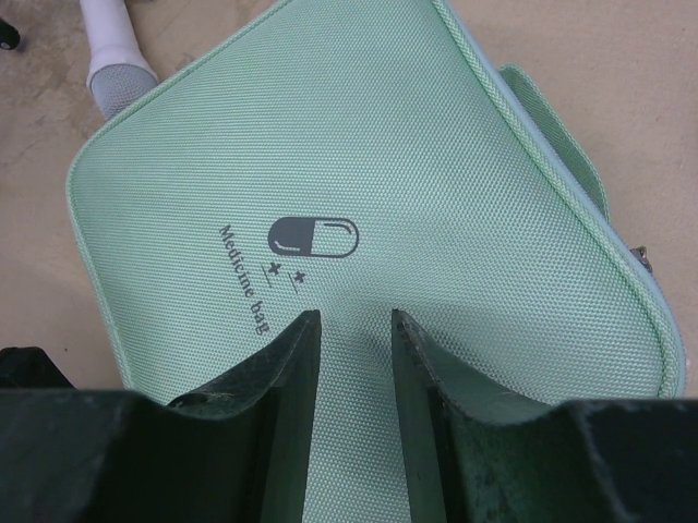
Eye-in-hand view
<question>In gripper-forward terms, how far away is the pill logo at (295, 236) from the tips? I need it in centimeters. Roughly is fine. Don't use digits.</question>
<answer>Four centimetres.</answer>
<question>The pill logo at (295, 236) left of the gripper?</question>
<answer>Yes.</answer>
